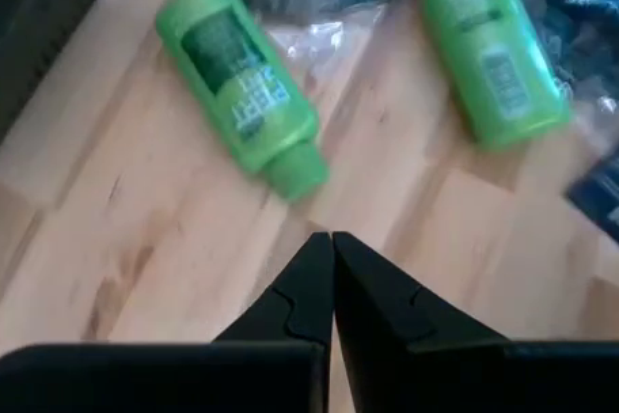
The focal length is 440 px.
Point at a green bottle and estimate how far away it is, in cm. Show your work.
Location: (264, 117)
Opposite edges: (208, 117), (284, 66)
Size in the image = √((284 − 208)² + (117 − 66)²) = 92 px
True size ≈ 3.7 cm
Depth = focal length × true size ÷ size in the image = 440 × 3.7 ÷ 92 = 17.7 cm
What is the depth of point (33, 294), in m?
0.180
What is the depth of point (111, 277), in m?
0.183
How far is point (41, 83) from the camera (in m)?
0.198
